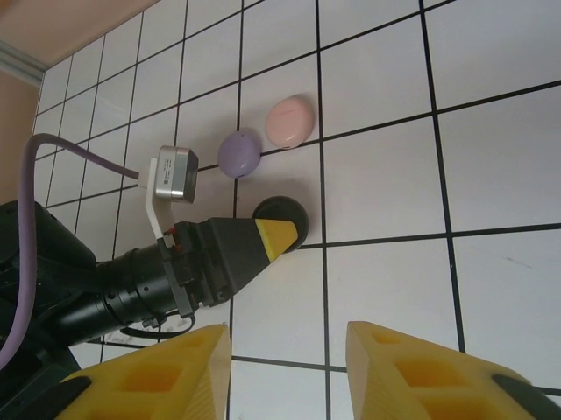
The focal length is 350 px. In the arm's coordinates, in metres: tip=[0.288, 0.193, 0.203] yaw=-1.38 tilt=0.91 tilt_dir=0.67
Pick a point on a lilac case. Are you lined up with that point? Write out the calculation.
Lilac case: pixel (238, 153)
Going straight down, the gripper lands at: (422, 327)
Error right in the picture ≈ -0.150 m
Error up in the picture ≈ 0.169 m
Picture right, in the arm's axes = (cos(yaw), sin(yaw)) = (cos(-1.38), sin(-1.38)) = (0.190, -0.982)
Picture up, in the arm's axes = (-sin(yaw), cos(yaw)) = (0.982, 0.190)
Move = error right × picture right + error up × picture up = -0.150 × (0.190, -0.982) + 0.169 × (0.982, 0.190) = (0.137, 0.179) m
Target = tip + move = (0.288, 0.193) + (0.137, 0.179) = (0.425, 0.372) m
Distance to move = √(0.137² + 0.179²) = 0.225 m
Lined up (within 0.02 m)? 0.225 ≥ 0.02, so no
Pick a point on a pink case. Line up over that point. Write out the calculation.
Pink case: pixel (289, 121)
Going straight down, the gripper lands at: (422, 327)
Error right in the picture ≈ -0.090 m
Error up in the picture ≈ 0.187 m
Picture right, in the arm's axes = (cos(yaw), sin(yaw)) = (cos(-1.38), sin(-1.38)) = (0.190, -0.982)
Picture up, in the arm's axes = (-sin(yaw), cos(yaw)) = (0.982, 0.190)
Move = error right × picture right + error up × picture up = -0.090 × (0.190, -0.982) + 0.187 × (0.982, 0.190) = (0.167, 0.124) m
Target = tip + move = (0.288, 0.193) + (0.167, 0.124) = (0.455, 0.317) m
Distance to move = √(0.167² + 0.124²) = 0.208 m
Lined up already (within 0.02 m)? 0.208 ≥ 0.02, so no
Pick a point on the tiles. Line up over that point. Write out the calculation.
Tiles: pixel (386, 175)
Going straight down, the gripper lands at: (422, 327)
Error right in the picture ≈ -0.012 m
Error up in the picture ≈ 0.121 m
Picture right, in the arm's axes = (cos(yaw), sin(yaw)) = (cos(-1.38), sin(-1.38)) = (0.190, -0.982)
Picture up, in the arm's axes = (-sin(yaw), cos(yaw)) = (0.982, 0.190)
Move = error right × picture right + error up × picture up = -0.012 × (0.190, -0.982) + 0.121 × (0.982, 0.190) = (0.117, 0.035) m
Target = tip + move = (0.288, 0.193) + (0.117, 0.035) = (0.405, 0.228) m
Distance to move = √(0.117² + 0.035²) = 0.122 m
Lined up already (within 0.02 m)? 0.122 ≥ 0.02, so no
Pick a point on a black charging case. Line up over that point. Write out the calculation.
Black charging case: pixel (287, 213)
Going straight down, the gripper lands at: (422, 327)
Error right in the picture ≈ -0.088 m
Error up in the picture ≈ 0.092 m
Picture right, in the arm's axes = (cos(yaw), sin(yaw)) = (cos(-1.38), sin(-1.38)) = (0.190, -0.982)
Picture up, in the arm's axes = (-sin(yaw), cos(yaw)) = (0.982, 0.190)
Move = error right × picture right + error up × picture up = -0.088 × (0.190, -0.982) + 0.092 × (0.982, 0.190) = (0.074, 0.104) m
Target = tip + move = (0.288, 0.193) + (0.074, 0.104) = (0.362, 0.297) m
Distance to move = √(0.074² + 0.104²) = 0.128 m
Lined up already (within 0.02 m)? 0.128 ≥ 0.02, so no
